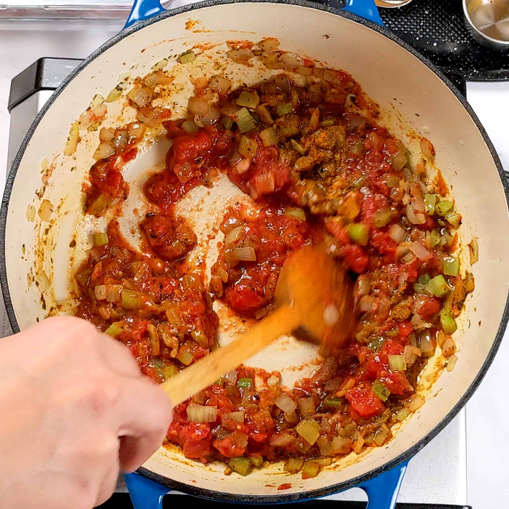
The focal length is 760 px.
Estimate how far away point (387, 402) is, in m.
0.47
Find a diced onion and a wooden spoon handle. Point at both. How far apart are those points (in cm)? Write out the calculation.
Diced onion: pixel (72, 140), depth ≈ 46.9 cm
Wooden spoon handle: pixel (231, 355), depth ≈ 43.2 cm
Difference across the image ≈ 16.2 cm
Depth difference = 46.9 - 43.2 = 3.7 cm
Distance = √(difference across the image² + depth difference²) = √(16.2² + 3.7²) = 16.6 cm
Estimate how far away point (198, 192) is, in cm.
52.8
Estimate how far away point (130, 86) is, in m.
0.48
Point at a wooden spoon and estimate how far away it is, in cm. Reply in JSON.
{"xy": [297, 310], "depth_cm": 47.5}
